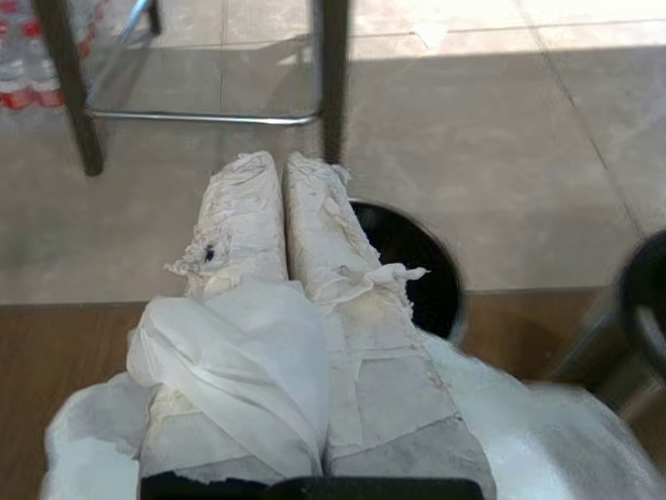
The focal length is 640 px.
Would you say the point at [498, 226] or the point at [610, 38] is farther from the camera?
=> The point at [610, 38].
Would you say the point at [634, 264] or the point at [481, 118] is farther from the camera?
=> The point at [481, 118].
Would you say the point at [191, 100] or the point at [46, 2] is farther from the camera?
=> The point at [191, 100].
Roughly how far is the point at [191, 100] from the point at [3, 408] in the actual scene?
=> 0.647 meters.
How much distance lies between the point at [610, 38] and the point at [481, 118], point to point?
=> 0.374 meters.
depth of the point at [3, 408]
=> 0.778 meters.
